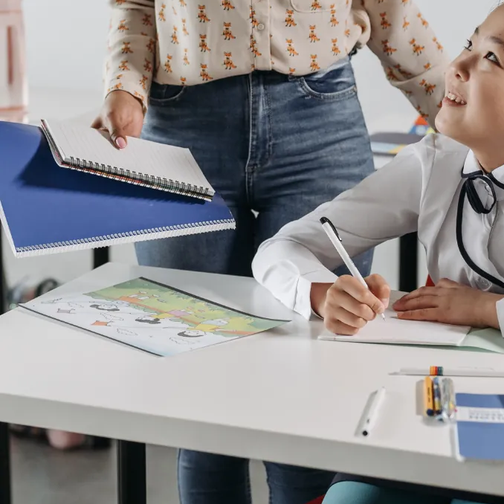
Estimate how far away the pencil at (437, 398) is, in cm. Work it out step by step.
Edges: (437, 376), (438, 415)
Real size parallel to the image plane ≈ 4.1 cm
Size in pixels = √((438 - 437)² + (415 - 376)²) = 39 px
Focal length ≈ 1040 px
Distance = focal length · real size / size in pixels = 1040 · 4.1 / 39 = 109.3 cm
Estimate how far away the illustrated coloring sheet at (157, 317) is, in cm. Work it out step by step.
Edges: (25, 306), (288, 320)
Real size parallel to the image plane ≈ 33.3 cm
Size in pixels = √((288 - 25)² + (320 - 306)²) = 263 px
Distance = focal length · real size / size in pixels = 1040 · 33.3 / 263 = 131.7 cm
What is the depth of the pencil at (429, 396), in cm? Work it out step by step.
Edges: (428, 376), (429, 416)
Real size parallel to the image plane ≈ 4.2 cm
Size in pixels = √((429 - 428)² + (416 - 376)²) = 40 px
Distance = focal length · real size / size in pixels = 1040 · 4.2 / 40 = 109.2 cm
